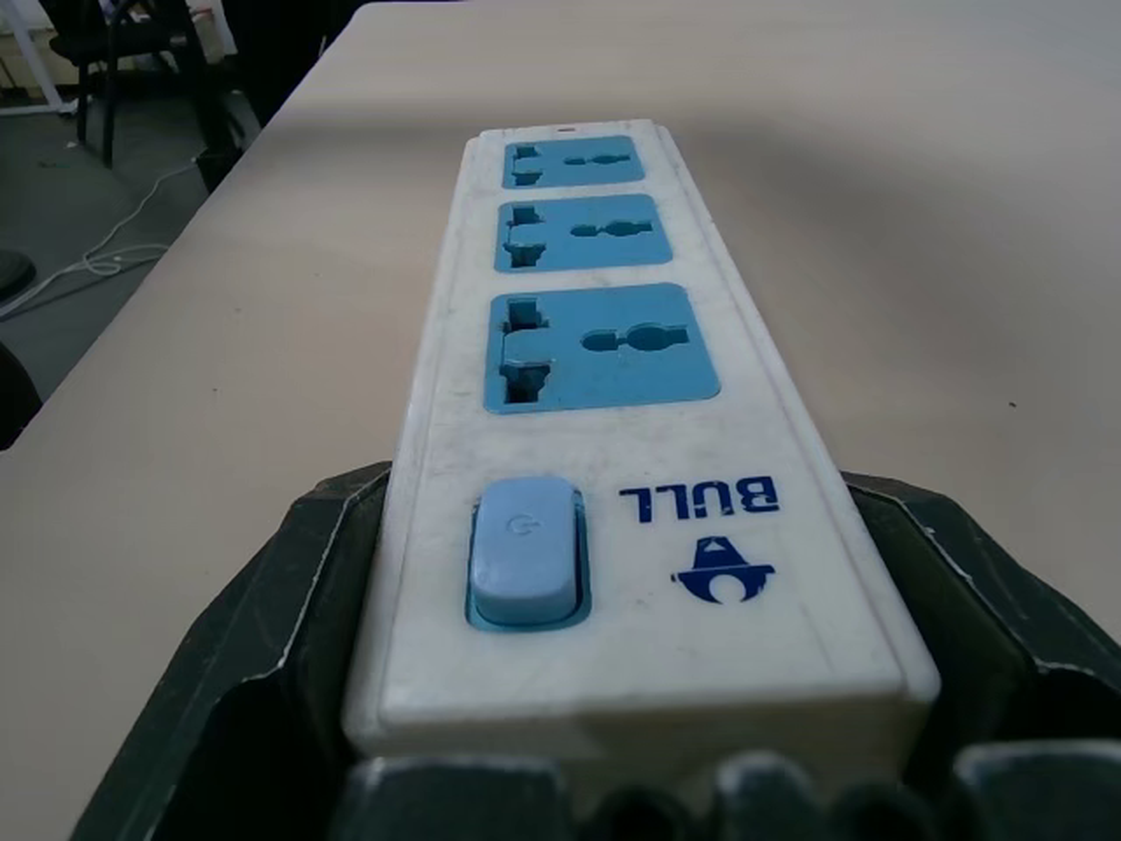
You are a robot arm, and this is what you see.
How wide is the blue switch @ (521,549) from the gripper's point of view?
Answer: 1.2 centimetres.
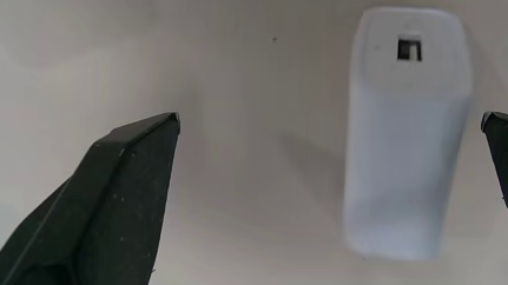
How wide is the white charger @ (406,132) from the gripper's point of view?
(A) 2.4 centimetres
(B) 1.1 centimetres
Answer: A
